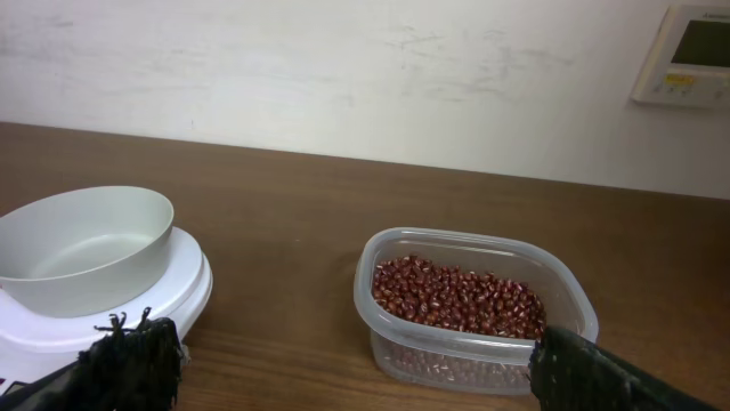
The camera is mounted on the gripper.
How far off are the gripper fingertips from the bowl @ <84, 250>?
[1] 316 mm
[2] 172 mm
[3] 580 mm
[1] 316 mm
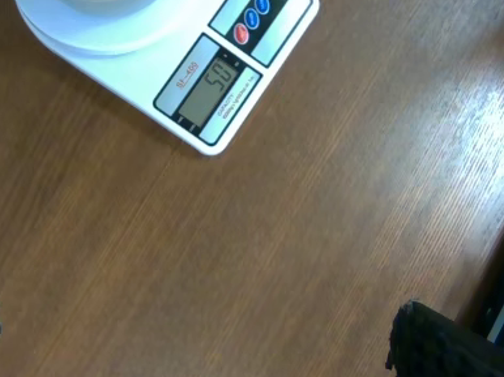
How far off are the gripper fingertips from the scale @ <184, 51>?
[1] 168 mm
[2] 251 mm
[2] 251 mm
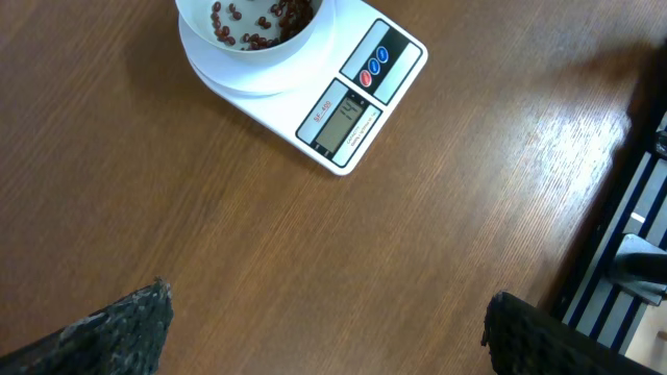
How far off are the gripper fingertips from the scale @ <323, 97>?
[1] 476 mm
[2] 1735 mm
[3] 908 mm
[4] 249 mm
[4] 249 mm
